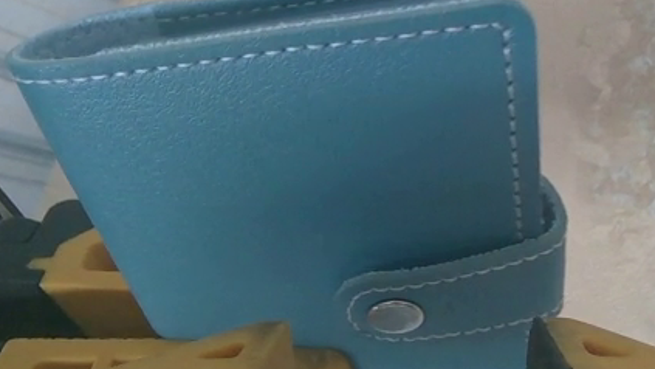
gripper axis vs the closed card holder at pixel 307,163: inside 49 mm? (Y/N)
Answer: Y.
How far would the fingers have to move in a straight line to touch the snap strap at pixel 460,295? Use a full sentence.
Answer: The snap strap at pixel 460,295 sits 16 mm from the gripper's fingertips.
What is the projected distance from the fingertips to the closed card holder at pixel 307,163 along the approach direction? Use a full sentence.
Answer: The axial distance from the jaws to the closed card holder at pixel 307,163 is 10 mm.
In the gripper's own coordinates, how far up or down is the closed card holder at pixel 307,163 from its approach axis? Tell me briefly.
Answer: It's 27 mm up in the gripper's frame.
